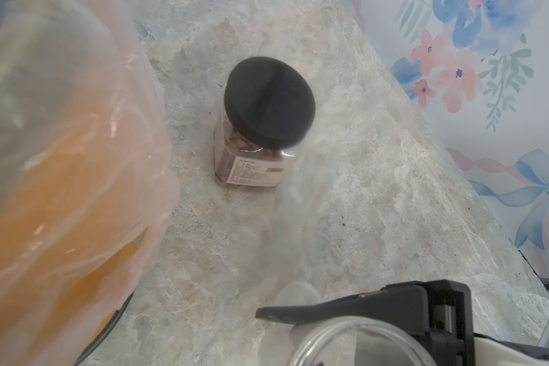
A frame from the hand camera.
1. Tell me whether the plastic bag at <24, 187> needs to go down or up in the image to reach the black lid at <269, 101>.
up
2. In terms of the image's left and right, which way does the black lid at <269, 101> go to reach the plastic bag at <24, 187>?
left
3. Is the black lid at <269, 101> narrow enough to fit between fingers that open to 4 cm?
no
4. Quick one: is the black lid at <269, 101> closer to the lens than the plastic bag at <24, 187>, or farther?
farther
